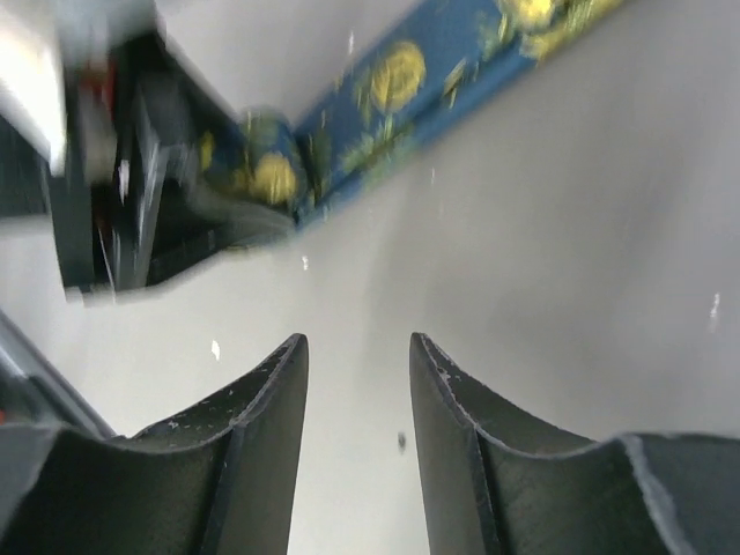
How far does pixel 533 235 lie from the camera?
6.72 inches

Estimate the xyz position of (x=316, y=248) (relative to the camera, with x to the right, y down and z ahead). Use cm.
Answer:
(-2.7, -1.7, 22.9)

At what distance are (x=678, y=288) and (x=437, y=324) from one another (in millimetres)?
88

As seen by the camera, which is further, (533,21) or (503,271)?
(503,271)

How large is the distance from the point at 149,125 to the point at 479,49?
0.379 ft

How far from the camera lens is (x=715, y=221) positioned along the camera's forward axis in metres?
0.140

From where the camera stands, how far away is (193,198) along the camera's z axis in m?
0.154

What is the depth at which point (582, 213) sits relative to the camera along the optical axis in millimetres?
161

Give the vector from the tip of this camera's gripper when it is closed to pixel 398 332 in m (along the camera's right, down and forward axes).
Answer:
(0.017, 0.003, 0.056)

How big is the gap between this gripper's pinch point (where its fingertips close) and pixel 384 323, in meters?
0.061

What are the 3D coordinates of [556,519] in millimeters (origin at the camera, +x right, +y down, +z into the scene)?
(19, 24, 45)

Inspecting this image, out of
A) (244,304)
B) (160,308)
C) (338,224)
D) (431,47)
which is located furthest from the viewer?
(160,308)

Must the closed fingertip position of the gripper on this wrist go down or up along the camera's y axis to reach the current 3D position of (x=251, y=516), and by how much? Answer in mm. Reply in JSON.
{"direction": "down", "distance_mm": 18}

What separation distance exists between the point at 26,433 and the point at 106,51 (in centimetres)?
11.7

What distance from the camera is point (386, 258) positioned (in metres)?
0.207

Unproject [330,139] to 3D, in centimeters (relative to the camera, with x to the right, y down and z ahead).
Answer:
(-1.8, -6.4, 20.3)

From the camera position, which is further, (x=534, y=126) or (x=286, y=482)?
(x=534, y=126)

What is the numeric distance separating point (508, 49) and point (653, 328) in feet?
0.358

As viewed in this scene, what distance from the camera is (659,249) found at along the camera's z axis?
148 mm

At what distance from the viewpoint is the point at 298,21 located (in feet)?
0.753

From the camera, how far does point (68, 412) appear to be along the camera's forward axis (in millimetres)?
385

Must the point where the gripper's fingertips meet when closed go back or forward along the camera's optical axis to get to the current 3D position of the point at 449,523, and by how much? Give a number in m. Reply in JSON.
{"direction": "back", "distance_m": 0.068}

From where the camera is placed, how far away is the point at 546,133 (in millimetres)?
167

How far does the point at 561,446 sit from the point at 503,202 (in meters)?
0.127

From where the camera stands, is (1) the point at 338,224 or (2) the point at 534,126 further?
(1) the point at 338,224

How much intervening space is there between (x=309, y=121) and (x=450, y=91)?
0.069m

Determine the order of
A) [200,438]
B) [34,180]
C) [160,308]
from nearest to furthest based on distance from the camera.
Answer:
[200,438], [34,180], [160,308]
